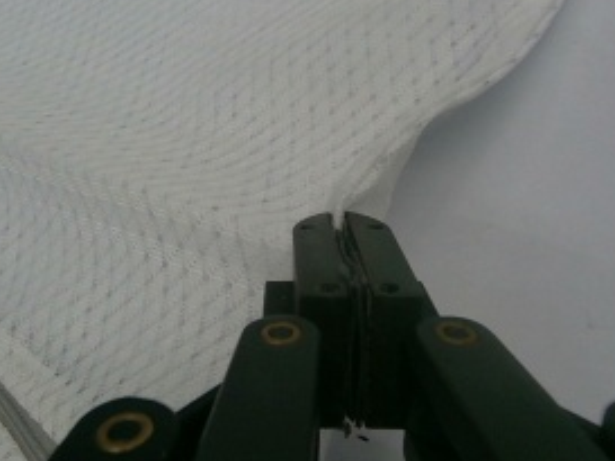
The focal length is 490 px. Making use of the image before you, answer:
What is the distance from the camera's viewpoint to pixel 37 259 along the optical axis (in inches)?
6.32

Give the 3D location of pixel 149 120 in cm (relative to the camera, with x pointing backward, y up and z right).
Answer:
(-17.9, 4.1, -5.8)

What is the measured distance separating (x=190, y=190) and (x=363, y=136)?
0.059 meters

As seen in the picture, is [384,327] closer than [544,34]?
Yes

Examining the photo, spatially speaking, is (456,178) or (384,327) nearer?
(384,327)

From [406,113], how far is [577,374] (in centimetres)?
8.4

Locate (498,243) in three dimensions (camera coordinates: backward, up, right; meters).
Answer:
(-0.142, -0.004, 0.055)

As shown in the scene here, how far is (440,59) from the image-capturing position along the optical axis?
15.1 centimetres

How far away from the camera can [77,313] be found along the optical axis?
5.68 inches

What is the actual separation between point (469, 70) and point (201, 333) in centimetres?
10.8

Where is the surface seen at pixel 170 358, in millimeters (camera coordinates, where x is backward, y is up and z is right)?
(-126, -33, -36)

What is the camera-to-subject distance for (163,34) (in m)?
0.193

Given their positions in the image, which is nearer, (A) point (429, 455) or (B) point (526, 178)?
(A) point (429, 455)

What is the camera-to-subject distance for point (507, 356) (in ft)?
0.217

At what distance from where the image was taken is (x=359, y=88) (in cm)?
16.0

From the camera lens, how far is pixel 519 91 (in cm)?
15.7

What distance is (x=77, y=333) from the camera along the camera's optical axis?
140 mm

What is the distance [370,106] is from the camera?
155 mm

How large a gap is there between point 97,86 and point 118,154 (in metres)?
0.038

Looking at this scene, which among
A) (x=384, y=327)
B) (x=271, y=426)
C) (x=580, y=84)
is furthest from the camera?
(x=580, y=84)

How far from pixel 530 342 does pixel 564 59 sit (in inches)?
3.65

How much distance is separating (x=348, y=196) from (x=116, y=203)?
80 millimetres

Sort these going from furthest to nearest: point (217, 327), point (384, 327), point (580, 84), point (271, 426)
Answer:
point (580, 84), point (217, 327), point (384, 327), point (271, 426)
